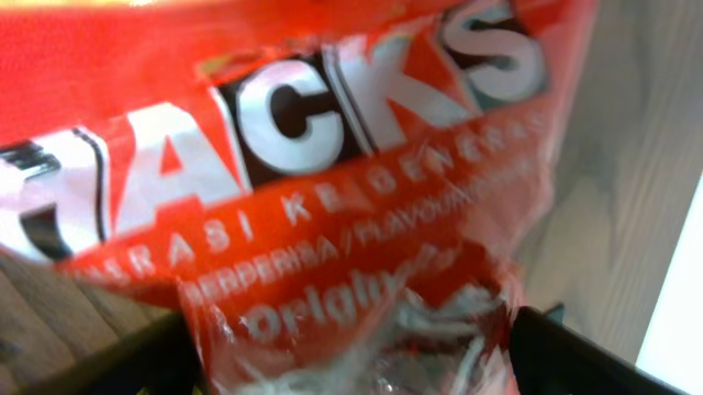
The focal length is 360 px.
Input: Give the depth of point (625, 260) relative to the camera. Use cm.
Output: 23.9
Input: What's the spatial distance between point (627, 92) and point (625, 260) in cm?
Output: 13.2
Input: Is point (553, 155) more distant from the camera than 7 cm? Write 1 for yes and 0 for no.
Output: 1
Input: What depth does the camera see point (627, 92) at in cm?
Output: 16.3
